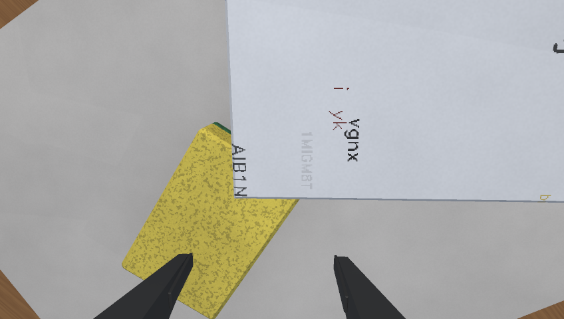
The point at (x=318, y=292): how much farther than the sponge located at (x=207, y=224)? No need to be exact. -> 3 centimeters.
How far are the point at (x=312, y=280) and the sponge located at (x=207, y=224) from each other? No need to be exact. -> 7 centimeters.
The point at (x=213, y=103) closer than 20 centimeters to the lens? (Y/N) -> Y.
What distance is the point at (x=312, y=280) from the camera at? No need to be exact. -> 19 centimeters.
